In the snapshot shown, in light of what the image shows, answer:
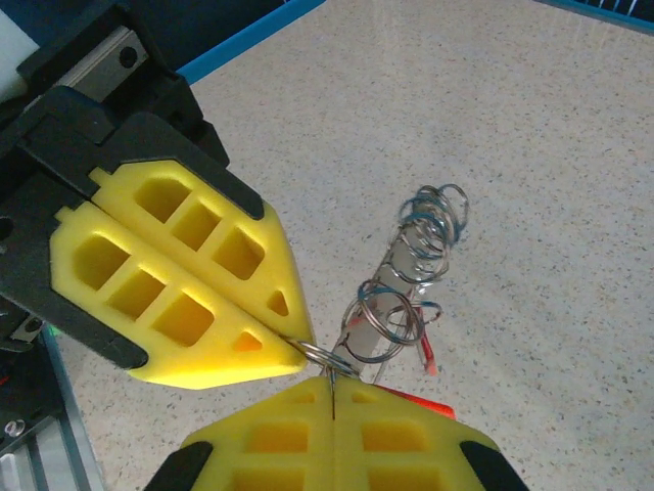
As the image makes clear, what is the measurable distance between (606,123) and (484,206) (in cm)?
15.9

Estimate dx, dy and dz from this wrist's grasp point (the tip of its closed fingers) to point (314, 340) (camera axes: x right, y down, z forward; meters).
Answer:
(-0.005, -0.012, 0.006)

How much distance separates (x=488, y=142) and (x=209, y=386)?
399 mm

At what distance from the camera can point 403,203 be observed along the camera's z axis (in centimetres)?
39.3

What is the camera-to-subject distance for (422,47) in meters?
0.52

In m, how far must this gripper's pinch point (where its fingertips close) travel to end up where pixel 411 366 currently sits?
0.23

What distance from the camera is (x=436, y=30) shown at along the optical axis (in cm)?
53.8

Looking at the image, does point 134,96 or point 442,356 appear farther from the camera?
point 442,356

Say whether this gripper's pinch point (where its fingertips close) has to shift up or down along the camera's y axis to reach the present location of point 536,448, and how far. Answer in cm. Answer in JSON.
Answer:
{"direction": "down", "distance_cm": 9.8}

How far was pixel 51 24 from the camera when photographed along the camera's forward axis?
0.51 meters

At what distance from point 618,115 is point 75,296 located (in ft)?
1.60

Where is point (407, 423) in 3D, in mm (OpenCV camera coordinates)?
(14, 30, 70)

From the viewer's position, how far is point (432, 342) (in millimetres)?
315

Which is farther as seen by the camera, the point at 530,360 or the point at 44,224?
the point at 530,360

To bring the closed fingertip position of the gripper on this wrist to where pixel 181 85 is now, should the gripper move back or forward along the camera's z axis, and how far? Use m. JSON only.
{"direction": "forward", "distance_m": 0.040}

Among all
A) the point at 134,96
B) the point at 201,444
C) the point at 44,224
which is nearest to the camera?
the point at 201,444

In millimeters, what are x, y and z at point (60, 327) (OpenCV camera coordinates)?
(-57, 17, 84)

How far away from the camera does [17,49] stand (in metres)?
0.10

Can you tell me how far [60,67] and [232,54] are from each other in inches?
22.28

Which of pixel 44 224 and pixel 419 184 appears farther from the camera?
pixel 419 184

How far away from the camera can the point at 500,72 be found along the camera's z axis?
467 mm

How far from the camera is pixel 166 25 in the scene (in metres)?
0.59

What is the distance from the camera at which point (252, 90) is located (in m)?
0.55

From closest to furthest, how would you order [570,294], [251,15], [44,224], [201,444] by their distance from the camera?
1. [201,444]
2. [44,224]
3. [570,294]
4. [251,15]

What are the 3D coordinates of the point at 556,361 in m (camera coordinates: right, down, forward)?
(0.166, 0.082, 0.289)

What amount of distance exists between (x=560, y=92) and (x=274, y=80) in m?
0.35

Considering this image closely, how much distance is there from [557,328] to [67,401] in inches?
16.37
